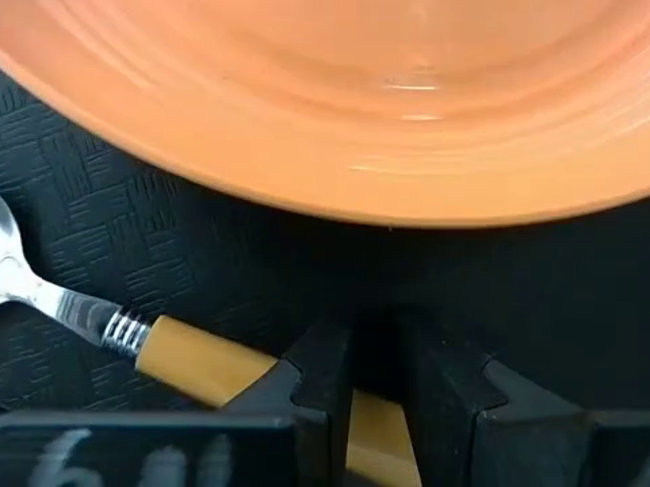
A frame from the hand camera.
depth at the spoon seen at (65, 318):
10.4 cm
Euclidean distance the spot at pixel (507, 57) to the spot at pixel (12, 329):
13.9 cm
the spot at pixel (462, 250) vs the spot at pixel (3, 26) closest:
The spot at pixel (3, 26)
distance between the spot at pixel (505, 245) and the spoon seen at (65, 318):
11.0 cm
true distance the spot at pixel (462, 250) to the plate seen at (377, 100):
4.4 cm
